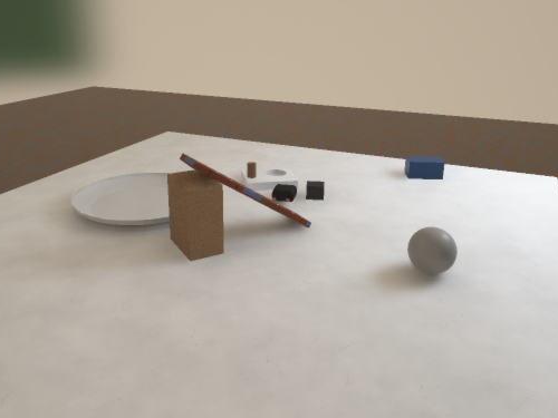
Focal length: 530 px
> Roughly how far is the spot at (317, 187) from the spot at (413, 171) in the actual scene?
~8.7 in
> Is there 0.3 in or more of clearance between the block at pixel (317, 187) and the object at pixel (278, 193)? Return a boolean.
true
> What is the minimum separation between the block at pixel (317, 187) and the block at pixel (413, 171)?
~7.4 in
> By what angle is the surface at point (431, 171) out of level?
~90°
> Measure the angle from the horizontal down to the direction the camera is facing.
~22°
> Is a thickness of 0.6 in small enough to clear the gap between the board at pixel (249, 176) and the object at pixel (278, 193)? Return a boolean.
true
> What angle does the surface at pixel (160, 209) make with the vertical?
~90°
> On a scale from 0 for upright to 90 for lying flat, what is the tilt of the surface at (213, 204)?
~0°
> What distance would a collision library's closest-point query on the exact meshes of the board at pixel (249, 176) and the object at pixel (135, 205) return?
~2.8 in
